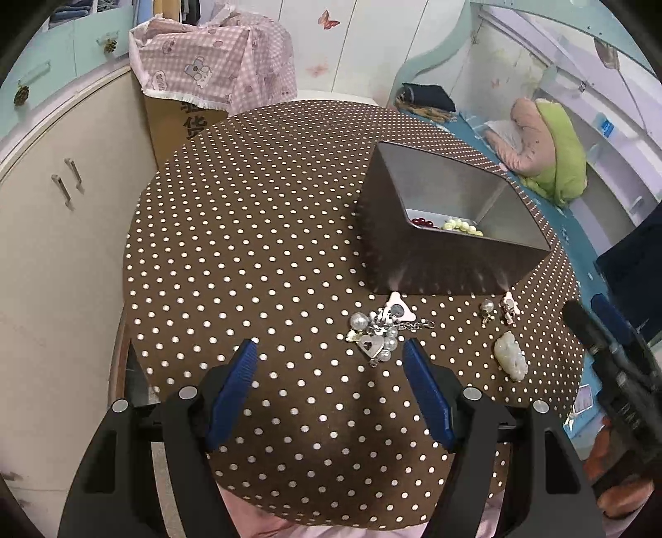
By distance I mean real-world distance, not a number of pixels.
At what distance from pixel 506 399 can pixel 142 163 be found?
1229 millimetres

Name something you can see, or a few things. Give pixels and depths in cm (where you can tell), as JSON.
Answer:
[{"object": "red bead bracelet", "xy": [422, 222]}, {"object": "pale green bead bracelet", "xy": [461, 226]}, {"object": "round brown dotted table", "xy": [257, 232], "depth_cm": 19.3}, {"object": "grey metal box", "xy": [439, 265], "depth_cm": 15.4}, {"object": "pink checked cloth", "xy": [211, 83], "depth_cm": 58.8}, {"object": "small pink charm", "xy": [510, 307], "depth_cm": 18.8}]

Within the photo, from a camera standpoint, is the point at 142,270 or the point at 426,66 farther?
the point at 426,66

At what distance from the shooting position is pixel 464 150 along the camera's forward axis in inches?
14.91

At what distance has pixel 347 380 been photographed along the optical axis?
145 mm

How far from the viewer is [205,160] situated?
0.236 meters

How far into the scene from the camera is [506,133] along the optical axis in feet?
3.681

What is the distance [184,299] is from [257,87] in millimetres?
839

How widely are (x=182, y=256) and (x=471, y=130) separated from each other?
1.864 meters

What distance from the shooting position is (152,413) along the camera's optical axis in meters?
0.061

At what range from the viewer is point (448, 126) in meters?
1.244

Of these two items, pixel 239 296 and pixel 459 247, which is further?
pixel 239 296

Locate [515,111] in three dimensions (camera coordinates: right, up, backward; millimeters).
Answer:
(1160, 1051, -1050)

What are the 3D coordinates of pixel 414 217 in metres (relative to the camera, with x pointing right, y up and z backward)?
(0.079, 0.058, -0.233)

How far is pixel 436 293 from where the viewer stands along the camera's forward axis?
188mm

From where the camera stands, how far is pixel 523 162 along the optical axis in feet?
3.388

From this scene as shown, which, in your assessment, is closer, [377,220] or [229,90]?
[377,220]

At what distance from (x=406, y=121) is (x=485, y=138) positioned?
138.5 cm
